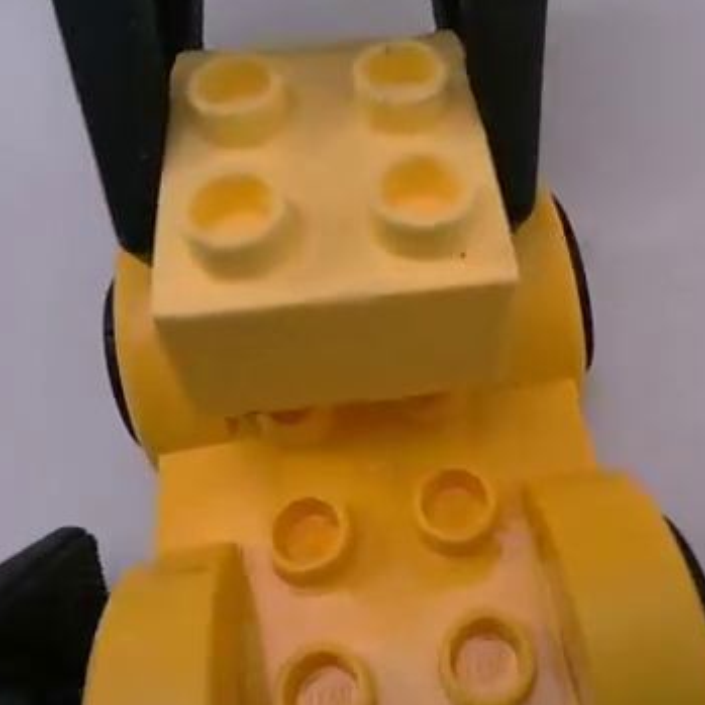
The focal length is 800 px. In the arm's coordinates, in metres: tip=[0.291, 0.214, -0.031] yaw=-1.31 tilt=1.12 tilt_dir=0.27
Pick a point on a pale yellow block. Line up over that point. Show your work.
Pale yellow block: at (336, 198)
Spot straight below the gripper: (442, 568)
Error right in the image ≈ -0.008 m
Error up in the image ≈ 0.022 m
Image right, in the arm's axes = (cos(yaw), sin(yaw)) = (cos(-1.31), sin(-1.31)) = (0.258, -0.966)
Image up, in the arm's axes = (-sin(yaw), cos(yaw)) = (0.966, 0.258)
Move = error right × image right + error up × image up = -0.008 × (0.258, -0.966) + 0.022 × (0.966, 0.258) = (0.019, 0.013) m
Goal = tip + move = (0.291, 0.214) + (0.019, 0.013) = (0.310, 0.227) m
Distance to move = √(0.019² + 0.013²) = 0.023 m
Lined up already (within 0.02 m)? 0.023 ≥ 0.02, so no
